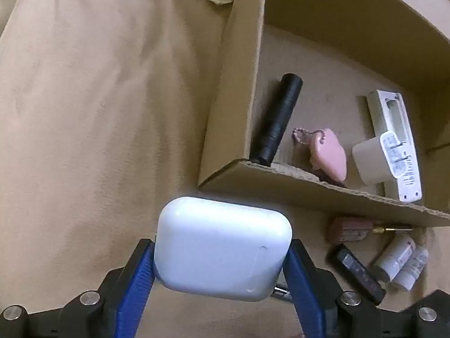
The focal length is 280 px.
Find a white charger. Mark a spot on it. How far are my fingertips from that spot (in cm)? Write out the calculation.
Where the fingertips would meet: pixel (219, 243), depth ≈ 13.1 cm
White charger: pixel (216, 250), depth ≈ 10.2 cm
Forward = object depth − fingertip depth = 10.2 − 13.1 = -2.9 cm
Right of the fingertips ≈ -0.1 cm
Down from the fingertips ≈ -0.5 cm
Distance = √(forward² + right² + down²) = √((-2.9)² + (-0.1)² + (-0.5)²) = 2.9 cm
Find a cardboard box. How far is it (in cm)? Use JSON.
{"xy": [349, 0], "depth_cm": 19.2}
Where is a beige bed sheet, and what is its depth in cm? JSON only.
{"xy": [101, 93], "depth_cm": 19.6}
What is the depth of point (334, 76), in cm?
26.0
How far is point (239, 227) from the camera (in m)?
0.102
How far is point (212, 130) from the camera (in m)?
0.180
